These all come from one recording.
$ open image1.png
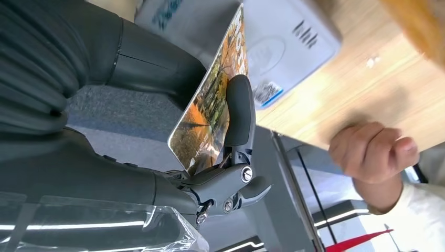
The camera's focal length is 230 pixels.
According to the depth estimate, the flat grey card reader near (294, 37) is 14.3 cm from the camera.
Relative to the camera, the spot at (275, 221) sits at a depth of 97.9 cm.
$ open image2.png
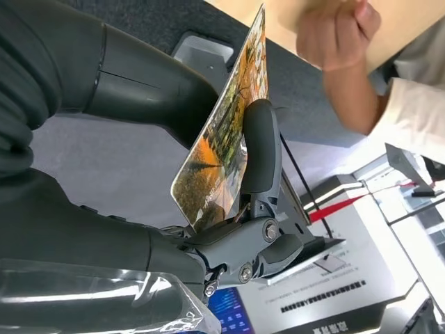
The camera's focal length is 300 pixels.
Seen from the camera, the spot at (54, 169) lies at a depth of 183.5 cm.
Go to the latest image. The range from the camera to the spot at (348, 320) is 448.2 cm.
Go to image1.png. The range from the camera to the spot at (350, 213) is 433.5 cm.
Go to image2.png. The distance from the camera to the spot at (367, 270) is 444.2 cm.
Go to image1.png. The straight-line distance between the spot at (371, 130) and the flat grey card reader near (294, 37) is 21.9 cm.
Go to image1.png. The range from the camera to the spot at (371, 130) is 29.2 cm.
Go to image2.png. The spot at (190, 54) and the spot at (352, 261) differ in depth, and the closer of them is the spot at (190, 54).
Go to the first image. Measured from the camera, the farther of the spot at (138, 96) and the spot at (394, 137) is the spot at (138, 96).
